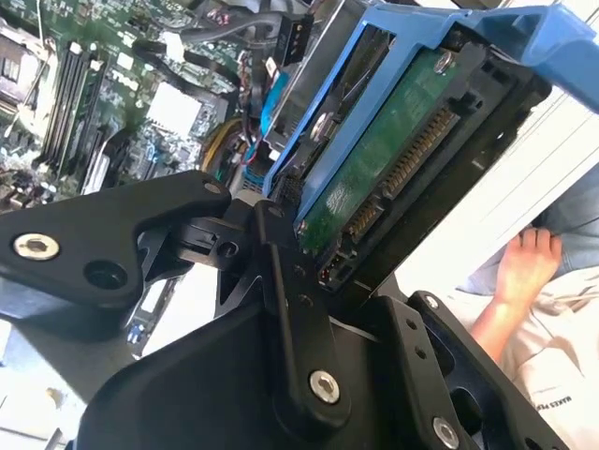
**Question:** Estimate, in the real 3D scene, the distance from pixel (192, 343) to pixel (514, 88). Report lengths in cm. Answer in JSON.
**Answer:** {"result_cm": 8.3}

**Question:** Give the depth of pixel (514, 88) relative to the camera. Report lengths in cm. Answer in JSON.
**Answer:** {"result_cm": 7.8}

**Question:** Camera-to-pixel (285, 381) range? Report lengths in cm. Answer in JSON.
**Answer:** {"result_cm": 6.3}

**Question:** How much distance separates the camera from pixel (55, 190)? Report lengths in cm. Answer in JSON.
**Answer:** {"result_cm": 42.8}

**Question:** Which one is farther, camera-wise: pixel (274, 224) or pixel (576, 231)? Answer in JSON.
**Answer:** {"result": "pixel (576, 231)"}

